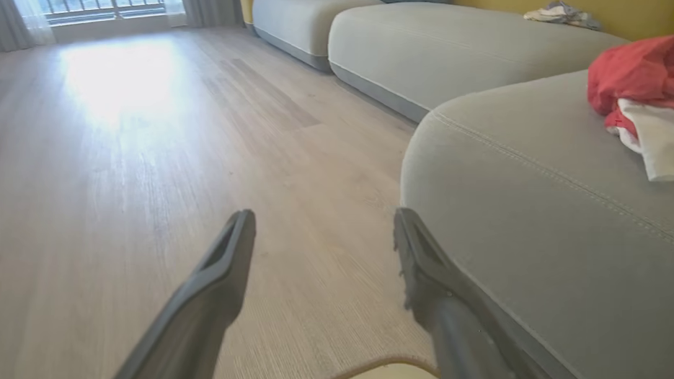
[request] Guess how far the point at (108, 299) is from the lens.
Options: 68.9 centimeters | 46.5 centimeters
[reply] 68.9 centimeters
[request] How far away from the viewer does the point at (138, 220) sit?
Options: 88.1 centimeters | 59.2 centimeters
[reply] 88.1 centimeters
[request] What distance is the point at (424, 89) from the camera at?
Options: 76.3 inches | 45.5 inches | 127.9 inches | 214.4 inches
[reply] 45.5 inches
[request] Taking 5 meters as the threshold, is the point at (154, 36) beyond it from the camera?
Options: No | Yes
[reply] No
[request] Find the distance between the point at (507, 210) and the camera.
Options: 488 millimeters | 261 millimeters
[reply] 488 millimeters
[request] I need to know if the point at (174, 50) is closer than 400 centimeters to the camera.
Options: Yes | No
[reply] Yes
